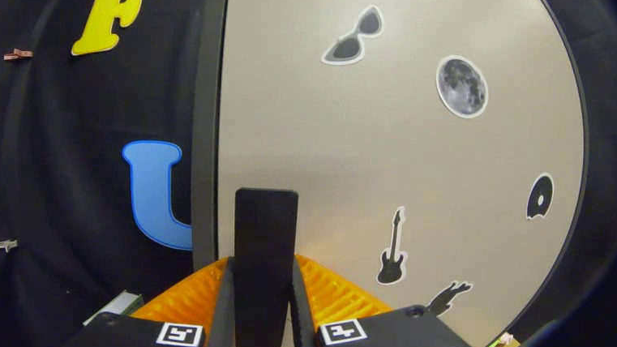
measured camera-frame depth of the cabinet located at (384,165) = 15.6 cm
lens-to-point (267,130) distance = 14.9 cm
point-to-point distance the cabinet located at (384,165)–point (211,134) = 10.6 cm
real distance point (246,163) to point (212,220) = 4.5 cm
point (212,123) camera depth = 14.7 cm
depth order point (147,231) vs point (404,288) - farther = Point (147,231)
